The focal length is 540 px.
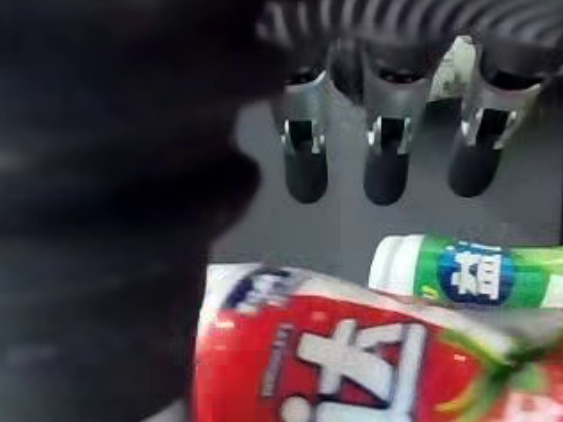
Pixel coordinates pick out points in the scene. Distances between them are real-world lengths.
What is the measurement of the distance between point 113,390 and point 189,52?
0.117ft

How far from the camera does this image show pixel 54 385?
0.055m

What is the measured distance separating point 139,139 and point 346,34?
0.036 meters

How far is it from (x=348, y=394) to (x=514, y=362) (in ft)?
0.071

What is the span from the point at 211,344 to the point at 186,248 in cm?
2.5

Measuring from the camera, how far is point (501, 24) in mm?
78

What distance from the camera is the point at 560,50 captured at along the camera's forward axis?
8.9 centimetres

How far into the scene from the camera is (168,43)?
4.9 centimetres

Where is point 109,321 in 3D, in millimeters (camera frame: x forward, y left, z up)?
(54, 17, -11)

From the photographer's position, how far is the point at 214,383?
73mm

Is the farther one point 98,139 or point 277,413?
point 277,413

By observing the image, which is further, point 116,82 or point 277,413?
point 277,413

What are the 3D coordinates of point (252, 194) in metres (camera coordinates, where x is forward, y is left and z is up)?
(0.063, 0.003, 0.002)

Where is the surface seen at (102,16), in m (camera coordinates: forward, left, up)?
(0.045, 0.014, 0.015)

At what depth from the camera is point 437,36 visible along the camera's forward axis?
77 millimetres

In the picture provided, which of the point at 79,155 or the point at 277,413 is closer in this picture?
the point at 79,155

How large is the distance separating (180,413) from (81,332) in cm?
1.9

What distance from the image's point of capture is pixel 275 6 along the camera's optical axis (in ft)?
0.220

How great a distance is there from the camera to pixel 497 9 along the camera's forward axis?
7.4cm

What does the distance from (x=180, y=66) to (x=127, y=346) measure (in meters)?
0.029

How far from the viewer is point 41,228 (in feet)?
0.160
